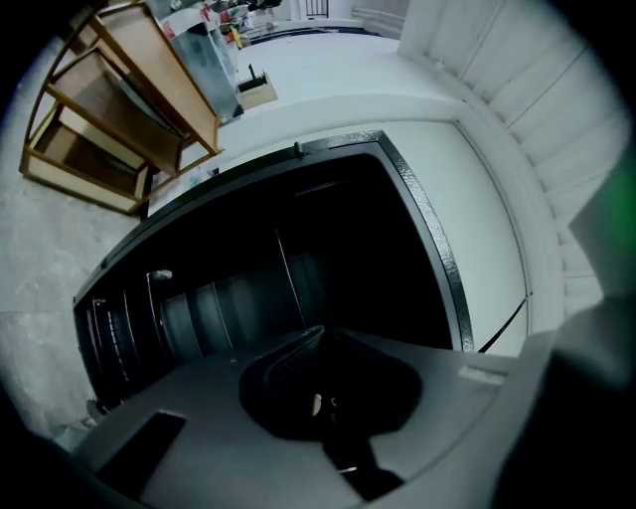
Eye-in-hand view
| pixel (189, 326) camera distance | 37.1 centimetres. |
| depth at pixel (452, 235) | 69.4 centimetres. |
| distance pixel (452, 235) to pixel (285, 277) | 92.1 centimetres. |
| spatial distance pixel (258, 316) to pixel (294, 260) | 18.9 centimetres. |
| pixel (421, 239) depth value | 12.4 centimetres. |
| pixel (294, 260) range from camera | 41.4 centimetres. |
